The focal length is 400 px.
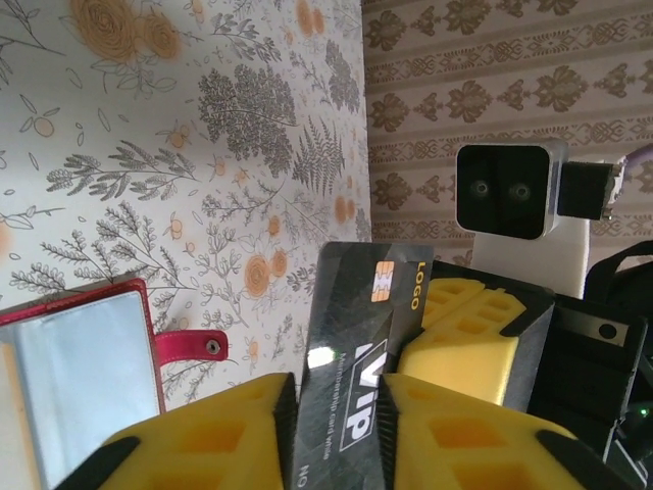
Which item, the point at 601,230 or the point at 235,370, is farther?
the point at 601,230

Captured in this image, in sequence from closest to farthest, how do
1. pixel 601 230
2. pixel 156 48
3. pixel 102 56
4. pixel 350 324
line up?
pixel 350 324
pixel 102 56
pixel 156 48
pixel 601 230

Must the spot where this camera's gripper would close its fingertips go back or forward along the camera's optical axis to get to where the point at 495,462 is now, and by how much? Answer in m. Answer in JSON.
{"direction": "back", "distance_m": 0.036}

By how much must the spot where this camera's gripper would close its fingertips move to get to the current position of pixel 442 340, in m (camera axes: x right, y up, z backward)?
(0.033, 0.005, -0.030)

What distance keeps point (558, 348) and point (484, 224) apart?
0.061 metres

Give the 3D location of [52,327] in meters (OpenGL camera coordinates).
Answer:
(-0.136, -0.040, -0.193)

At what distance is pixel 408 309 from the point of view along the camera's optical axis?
0.390 feet

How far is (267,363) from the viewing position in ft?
1.255

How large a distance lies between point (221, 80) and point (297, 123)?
12.9 cm

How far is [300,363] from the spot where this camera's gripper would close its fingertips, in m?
0.366

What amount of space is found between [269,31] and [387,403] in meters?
0.397

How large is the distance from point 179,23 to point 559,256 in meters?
0.283

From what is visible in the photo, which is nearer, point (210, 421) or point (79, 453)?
point (210, 421)

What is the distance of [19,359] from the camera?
0.593ft

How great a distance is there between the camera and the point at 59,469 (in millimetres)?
196

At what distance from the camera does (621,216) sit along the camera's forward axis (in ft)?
1.872

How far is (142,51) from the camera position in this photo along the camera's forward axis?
25.0 cm

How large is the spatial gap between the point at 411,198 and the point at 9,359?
623 mm

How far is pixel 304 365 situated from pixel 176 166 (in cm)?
22.9

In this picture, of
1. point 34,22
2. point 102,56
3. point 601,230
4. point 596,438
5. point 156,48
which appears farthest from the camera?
point 601,230

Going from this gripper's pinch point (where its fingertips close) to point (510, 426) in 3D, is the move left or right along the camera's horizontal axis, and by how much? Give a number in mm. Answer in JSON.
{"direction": "right", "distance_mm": 28}

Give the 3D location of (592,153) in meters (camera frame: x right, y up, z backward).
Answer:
(0.393, 0.138, -0.589)

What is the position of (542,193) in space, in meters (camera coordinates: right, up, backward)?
(0.087, 0.021, -0.162)

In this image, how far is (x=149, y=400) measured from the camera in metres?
0.242

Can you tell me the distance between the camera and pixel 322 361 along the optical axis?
91 mm

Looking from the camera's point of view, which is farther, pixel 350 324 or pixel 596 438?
pixel 596 438

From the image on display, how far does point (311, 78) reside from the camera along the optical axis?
47.3cm
